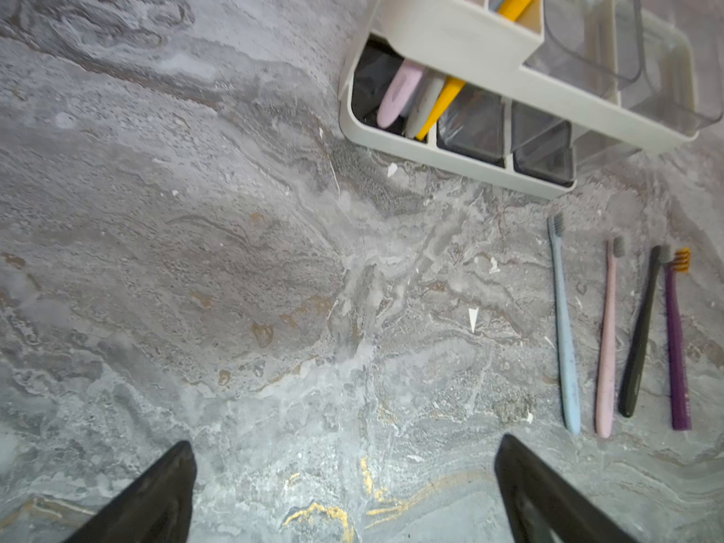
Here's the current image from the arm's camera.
For this image, is the camera closer to the spot at pixel x=661, y=521 or not, when compared with the spot at pixel x=88, y=238? Return JSON. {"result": false}
For this image, is the camera closer to the spot at pixel x=273, y=43 or not, when compared with the spot at pixel x=183, y=179? Return JSON. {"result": false}
I want to know how far the spot at pixel x=62, y=342 is from the camera. Answer in mm. Return JSON. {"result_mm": 157}
What's the depth of the spot at pixel x=292, y=418 in this frame (mm)? Return JSON. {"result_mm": 194}
